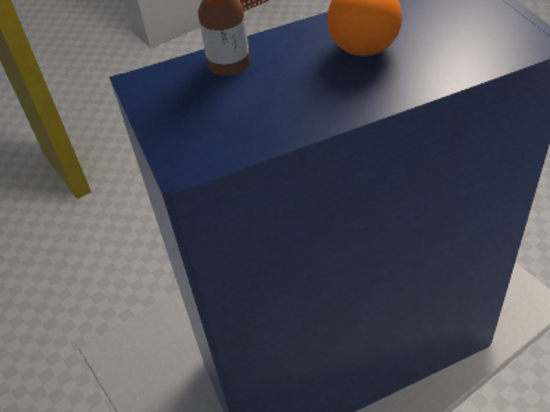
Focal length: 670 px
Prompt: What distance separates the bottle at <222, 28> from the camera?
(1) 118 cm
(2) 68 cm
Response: (2)

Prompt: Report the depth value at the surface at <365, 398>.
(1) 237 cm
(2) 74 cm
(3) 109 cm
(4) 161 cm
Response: (3)

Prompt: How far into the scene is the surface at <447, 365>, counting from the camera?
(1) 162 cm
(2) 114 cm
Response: (2)

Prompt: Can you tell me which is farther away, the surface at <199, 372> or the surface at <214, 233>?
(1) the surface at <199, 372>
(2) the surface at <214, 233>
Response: (1)

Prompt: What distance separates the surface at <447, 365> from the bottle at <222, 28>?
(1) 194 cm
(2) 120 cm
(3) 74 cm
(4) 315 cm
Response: (3)

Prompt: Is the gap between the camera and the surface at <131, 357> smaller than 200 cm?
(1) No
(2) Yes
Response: (2)

